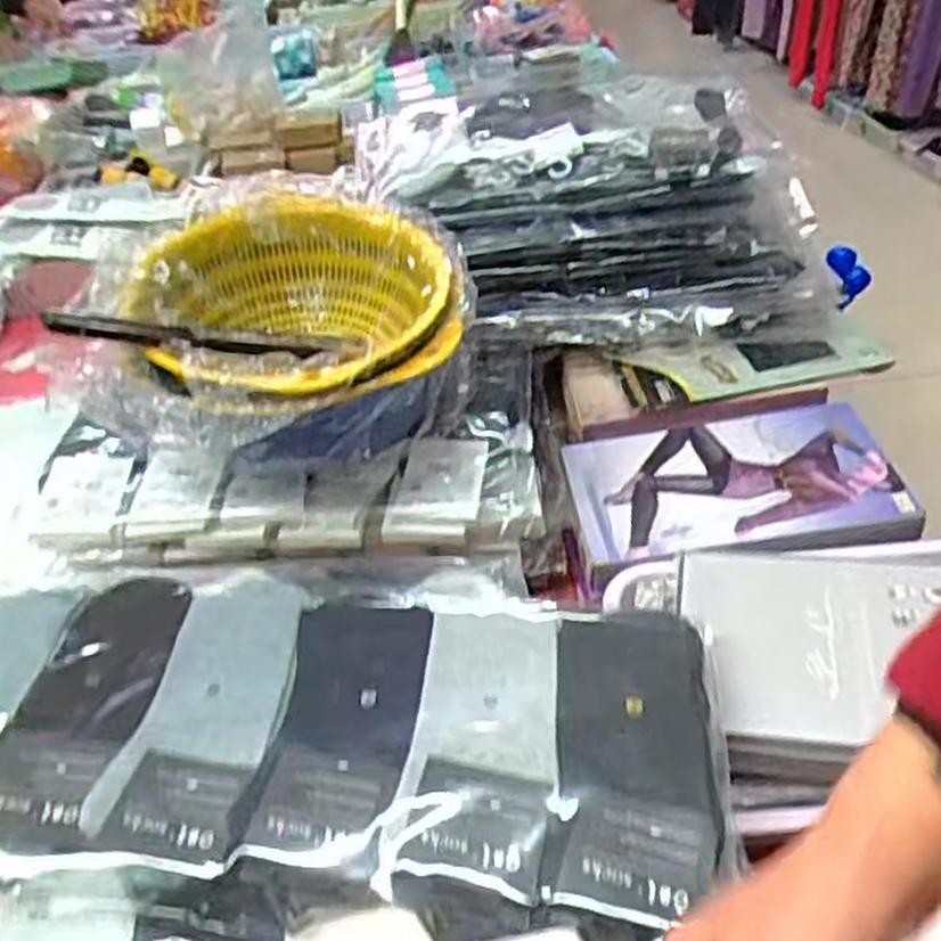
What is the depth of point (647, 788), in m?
0.471
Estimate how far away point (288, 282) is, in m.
0.659
